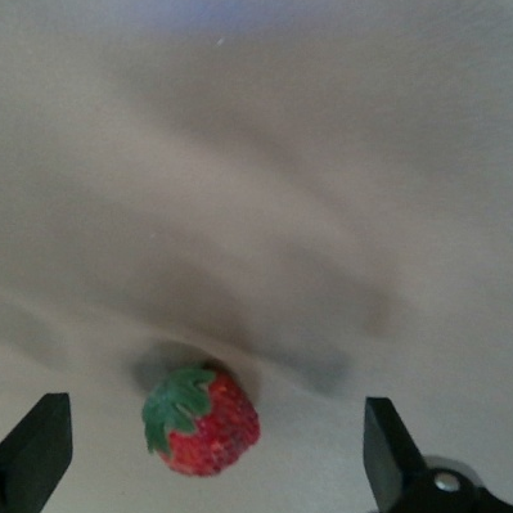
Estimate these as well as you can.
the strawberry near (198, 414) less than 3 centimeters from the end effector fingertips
yep
